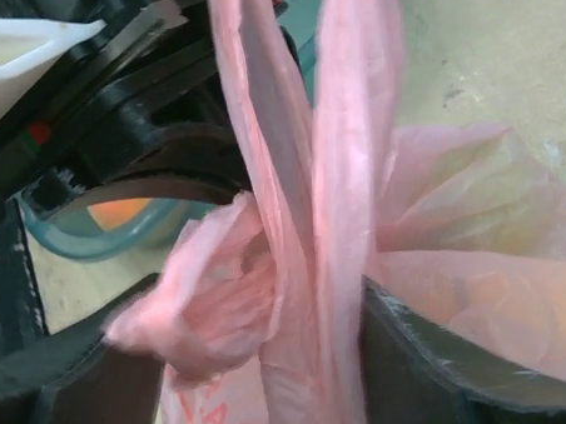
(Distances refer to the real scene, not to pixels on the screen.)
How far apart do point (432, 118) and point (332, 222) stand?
0.28 meters

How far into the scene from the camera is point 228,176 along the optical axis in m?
0.18

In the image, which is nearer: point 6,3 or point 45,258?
point 6,3

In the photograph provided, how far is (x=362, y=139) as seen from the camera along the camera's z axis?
0.422ft

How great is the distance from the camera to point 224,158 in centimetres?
17.0

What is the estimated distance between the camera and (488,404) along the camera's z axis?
0.06m

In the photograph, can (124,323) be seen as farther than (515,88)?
No

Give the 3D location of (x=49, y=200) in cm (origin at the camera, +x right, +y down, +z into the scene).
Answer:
(-6.4, -0.3, 14.5)

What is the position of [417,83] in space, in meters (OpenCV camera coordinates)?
(0.099, -0.095, 0.401)

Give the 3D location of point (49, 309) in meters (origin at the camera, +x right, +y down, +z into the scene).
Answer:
(-0.199, 0.083, 0.457)

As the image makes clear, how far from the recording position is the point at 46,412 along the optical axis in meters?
0.07

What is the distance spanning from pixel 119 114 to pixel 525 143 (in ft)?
0.99

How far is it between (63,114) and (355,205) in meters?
0.07

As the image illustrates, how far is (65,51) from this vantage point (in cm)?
12.2

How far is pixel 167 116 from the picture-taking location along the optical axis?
0.14 m

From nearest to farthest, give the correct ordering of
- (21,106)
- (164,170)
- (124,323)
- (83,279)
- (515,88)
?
(124,323) → (21,106) → (164,170) → (515,88) → (83,279)

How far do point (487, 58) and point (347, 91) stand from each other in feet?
0.99

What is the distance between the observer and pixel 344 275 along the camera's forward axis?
130mm

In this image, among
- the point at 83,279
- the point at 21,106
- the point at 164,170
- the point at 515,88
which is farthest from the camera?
the point at 83,279

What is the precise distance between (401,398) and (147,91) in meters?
0.09

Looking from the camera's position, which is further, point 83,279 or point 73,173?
point 83,279

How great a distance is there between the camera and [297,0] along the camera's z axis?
467 mm

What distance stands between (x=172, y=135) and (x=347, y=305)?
0.06 metres
